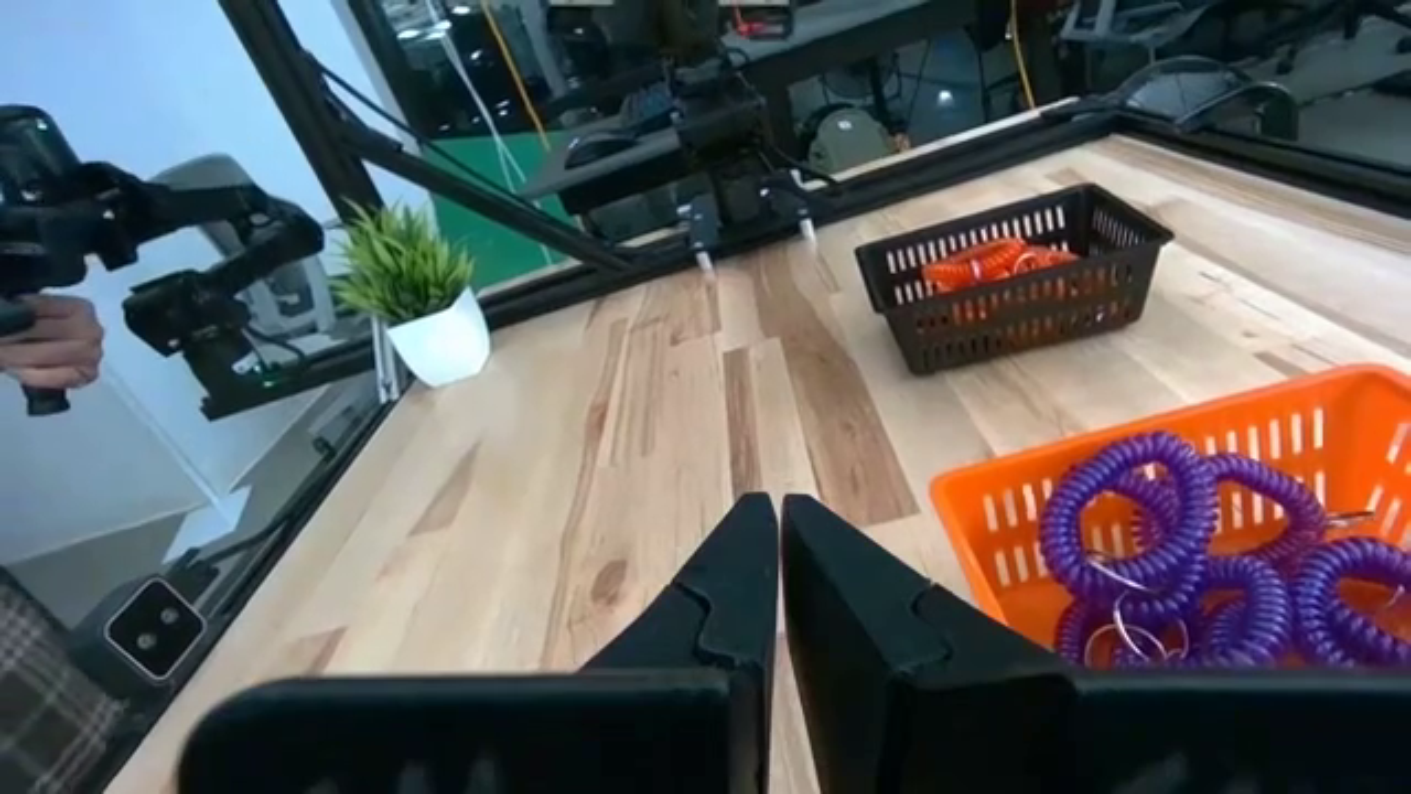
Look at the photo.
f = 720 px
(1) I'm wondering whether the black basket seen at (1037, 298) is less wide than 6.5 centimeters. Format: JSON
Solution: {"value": false}
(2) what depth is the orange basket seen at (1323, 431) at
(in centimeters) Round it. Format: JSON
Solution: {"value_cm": 24}
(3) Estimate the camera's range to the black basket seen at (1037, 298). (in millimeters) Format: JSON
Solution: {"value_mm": 391}
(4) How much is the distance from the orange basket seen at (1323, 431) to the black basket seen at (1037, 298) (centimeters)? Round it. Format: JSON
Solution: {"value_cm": 17}
